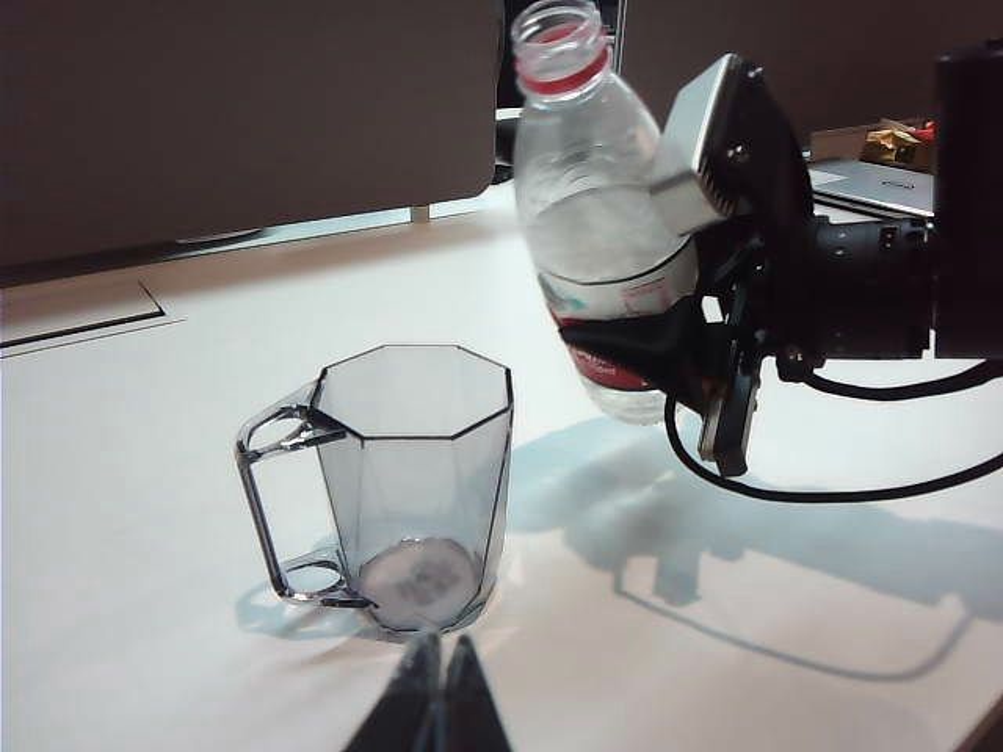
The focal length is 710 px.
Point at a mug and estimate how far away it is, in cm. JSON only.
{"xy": [405, 423], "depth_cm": 31.9}
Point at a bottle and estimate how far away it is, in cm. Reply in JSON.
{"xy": [607, 259], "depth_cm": 29.5}
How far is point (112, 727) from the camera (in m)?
0.26
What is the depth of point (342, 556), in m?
0.29
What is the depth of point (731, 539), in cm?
36.1
